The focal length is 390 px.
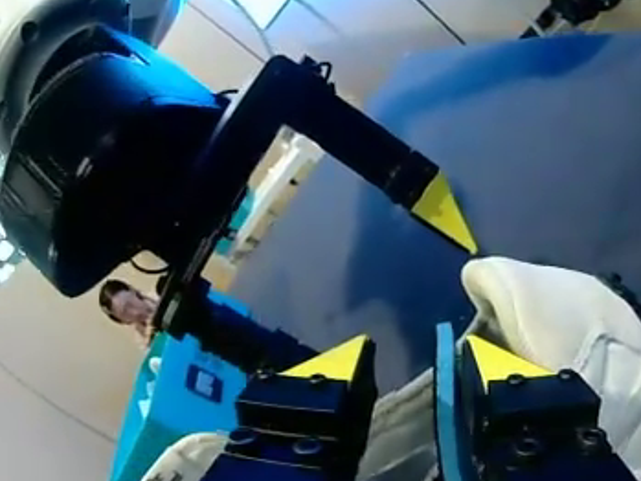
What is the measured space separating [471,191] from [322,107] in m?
0.250

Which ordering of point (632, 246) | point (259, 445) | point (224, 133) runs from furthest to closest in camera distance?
point (632, 246), point (224, 133), point (259, 445)

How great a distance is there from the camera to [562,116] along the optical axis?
0.278 metres

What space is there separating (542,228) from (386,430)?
7.18 inches

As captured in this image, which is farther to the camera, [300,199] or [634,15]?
[634,15]

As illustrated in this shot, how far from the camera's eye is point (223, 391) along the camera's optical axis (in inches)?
20.72

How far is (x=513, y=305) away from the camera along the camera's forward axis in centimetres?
9.7

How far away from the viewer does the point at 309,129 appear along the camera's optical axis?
5.84 inches

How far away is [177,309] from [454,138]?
379 mm

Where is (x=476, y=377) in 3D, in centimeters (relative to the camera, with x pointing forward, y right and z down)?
(8.5, 3.6, 3.4)

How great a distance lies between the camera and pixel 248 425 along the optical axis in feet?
0.270

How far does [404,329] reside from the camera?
329 millimetres

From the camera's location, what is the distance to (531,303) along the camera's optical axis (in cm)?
9.6

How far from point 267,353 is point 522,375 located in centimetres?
12.5

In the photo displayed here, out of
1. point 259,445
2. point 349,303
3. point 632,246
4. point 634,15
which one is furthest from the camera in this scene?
point 634,15

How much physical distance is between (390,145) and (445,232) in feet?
0.136

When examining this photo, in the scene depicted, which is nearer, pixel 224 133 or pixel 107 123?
pixel 107 123

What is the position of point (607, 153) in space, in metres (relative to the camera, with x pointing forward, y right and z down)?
(0.217, 0.202, -0.059)

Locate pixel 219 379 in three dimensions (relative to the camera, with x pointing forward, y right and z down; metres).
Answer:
(0.547, -0.159, 0.207)

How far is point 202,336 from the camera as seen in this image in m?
0.173

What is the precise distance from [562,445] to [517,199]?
0.263 meters

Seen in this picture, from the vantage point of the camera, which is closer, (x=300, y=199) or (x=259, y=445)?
(x=259, y=445)

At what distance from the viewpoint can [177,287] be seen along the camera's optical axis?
6.66 inches
